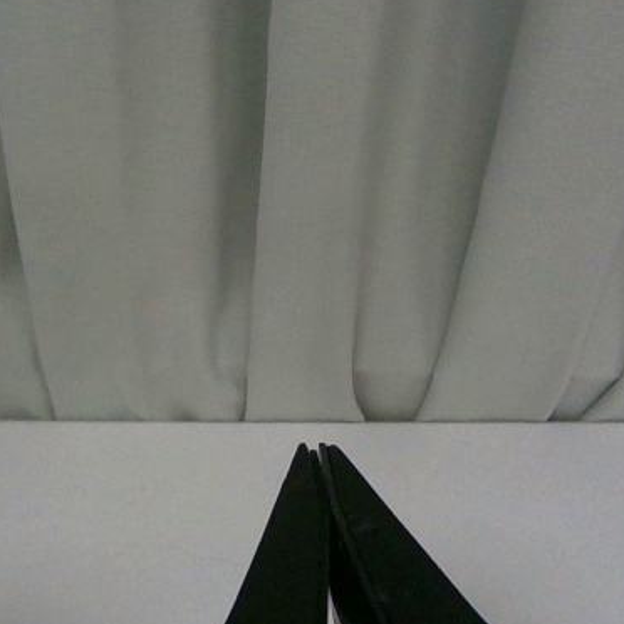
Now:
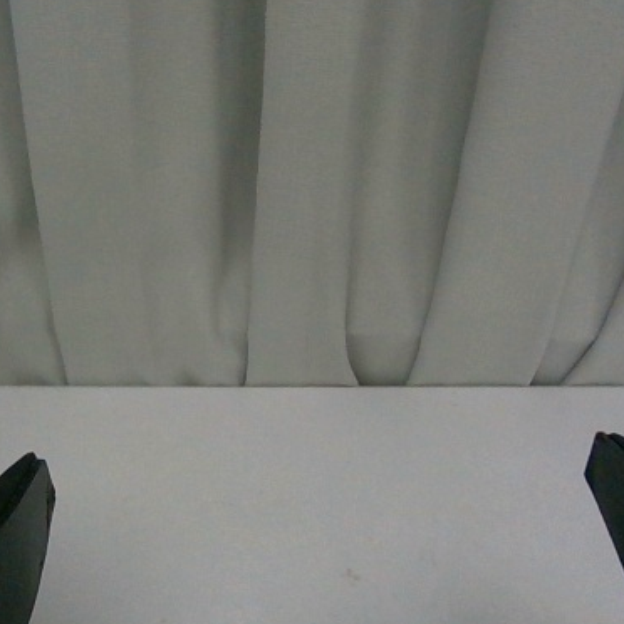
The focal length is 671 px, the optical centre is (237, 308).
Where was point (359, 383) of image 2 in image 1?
[365, 419]
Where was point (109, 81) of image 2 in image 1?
[95, 103]
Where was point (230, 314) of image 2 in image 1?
[228, 348]
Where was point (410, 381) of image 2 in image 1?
[419, 417]
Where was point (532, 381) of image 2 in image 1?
[550, 417]
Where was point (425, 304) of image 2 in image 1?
[437, 338]
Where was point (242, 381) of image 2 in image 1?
[241, 417]
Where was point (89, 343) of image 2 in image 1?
[77, 377]
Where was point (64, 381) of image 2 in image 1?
[51, 416]
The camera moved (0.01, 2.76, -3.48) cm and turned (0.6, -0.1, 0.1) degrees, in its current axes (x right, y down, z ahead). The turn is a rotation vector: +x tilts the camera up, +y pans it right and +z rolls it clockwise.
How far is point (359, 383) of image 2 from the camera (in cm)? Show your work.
Match in image 1: (365, 419)
Lens distortion: small
Without the rotation = (365, 419) rotated by (-0.6, 0.1, -0.1) degrees = (367, 426)
Shift in y = 426 - 383 = 43 px
Pixels from centre = 426 - 308 = 118 px
Depth = (focal length * move down - pixels from centre * move ahead) / shift = (671 * 2.76 - 118 * (-3.48)) / 43 = (1851.96 - (-410.64)) / 43 = 2262.6 / 43 = 52.6 cm
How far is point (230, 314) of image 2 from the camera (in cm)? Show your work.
Match in image 1: (228, 348)
Lens distortion: small
Without the rotation = (228, 348) rotated by (-0.6, 0.1, -0.1) degrees = (229, 355)
Shift in y = 355 - 314 = 41 px
Pixels from centre = 355 - 308 = 47 px
Depth = (focal length * move down - pixels from centre * move ahead) / shift = (671 * 2.76 - 47 * (-3.48)) / 41 = (1851.96 - (-163.56)) / 41 = 2015.52 / 41 = 49.2 cm
